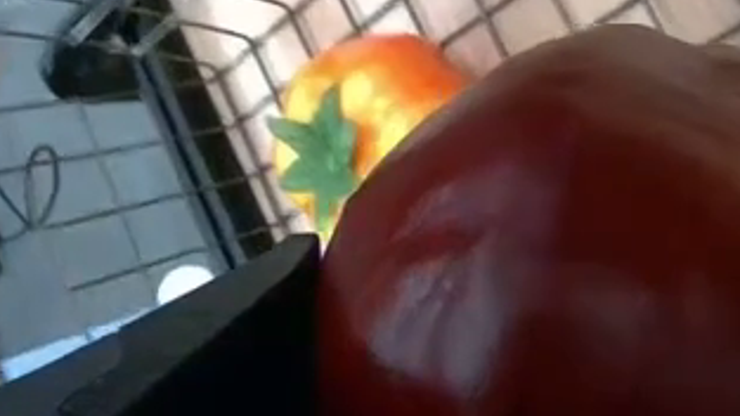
Query: Who's closer to the camera, the dark red apple @ (601, 282) or the orange tomato @ (365, 105)?
(a) the orange tomato
(b) the dark red apple
Result: b
Query: distance from camera to point (698, 150)?
(a) 46 millimetres
(b) 78 millimetres
(c) 132 millimetres
Result: b
Query: Depth to point (164, 50), please.
(a) 790 millimetres
(b) 556 millimetres
(c) 392 millimetres
Result: c
Query: Identify the one closer to the camera: point (15, 332) or point (615, 69).
(a) point (615, 69)
(b) point (15, 332)
Result: a
